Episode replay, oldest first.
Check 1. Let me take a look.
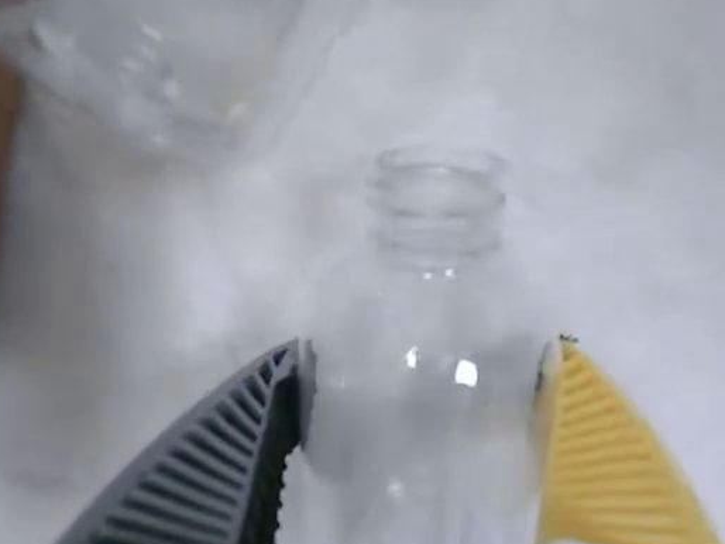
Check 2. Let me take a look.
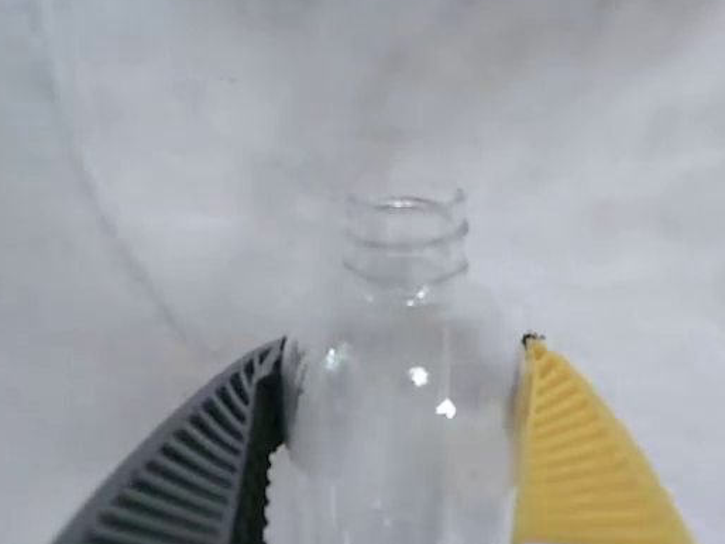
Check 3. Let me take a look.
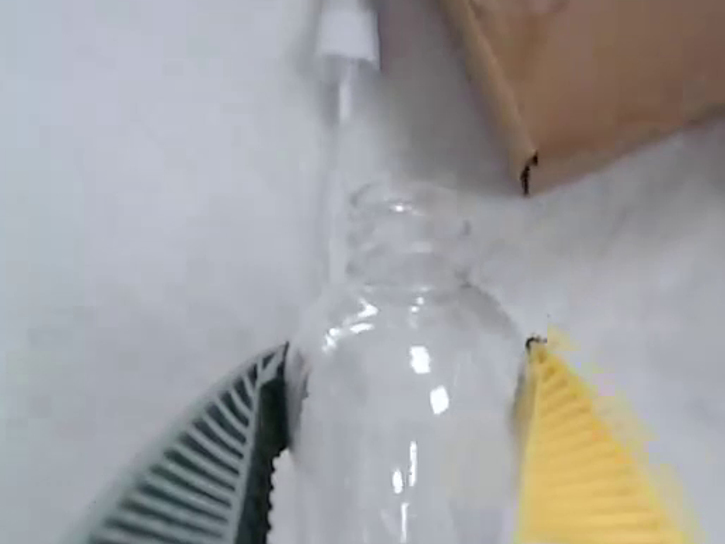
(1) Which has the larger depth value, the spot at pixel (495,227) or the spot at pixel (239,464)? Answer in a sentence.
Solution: That would be the spot at pixel (495,227).
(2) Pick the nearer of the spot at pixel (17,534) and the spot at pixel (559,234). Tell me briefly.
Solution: The spot at pixel (559,234), I think.
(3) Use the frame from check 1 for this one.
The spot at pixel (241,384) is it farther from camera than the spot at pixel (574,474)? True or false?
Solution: true
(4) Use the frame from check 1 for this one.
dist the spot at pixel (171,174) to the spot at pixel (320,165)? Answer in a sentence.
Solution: It's about 3.2 cm.
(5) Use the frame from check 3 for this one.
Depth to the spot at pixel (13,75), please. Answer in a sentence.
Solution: It's 27.2 cm away.
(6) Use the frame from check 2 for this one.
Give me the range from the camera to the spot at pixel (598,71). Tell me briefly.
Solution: About 11.8 cm from the camera.
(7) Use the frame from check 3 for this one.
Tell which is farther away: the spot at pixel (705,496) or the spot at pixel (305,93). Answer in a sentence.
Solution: The spot at pixel (305,93) is deeper.
